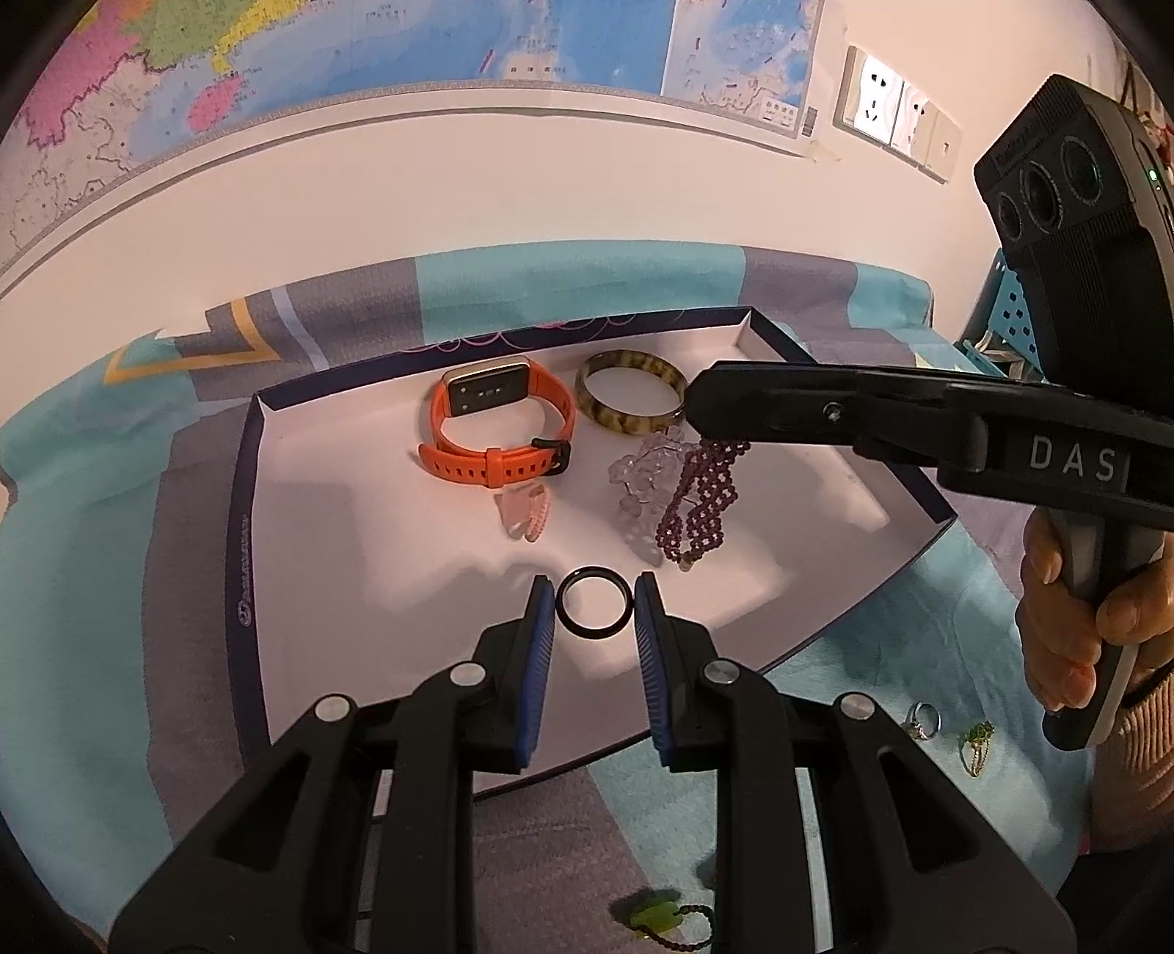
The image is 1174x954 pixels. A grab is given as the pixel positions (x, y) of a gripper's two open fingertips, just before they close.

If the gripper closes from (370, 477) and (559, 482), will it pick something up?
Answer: No

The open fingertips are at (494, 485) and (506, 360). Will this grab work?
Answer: No

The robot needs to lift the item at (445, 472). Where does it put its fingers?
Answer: [[409, 430], [595, 424]]

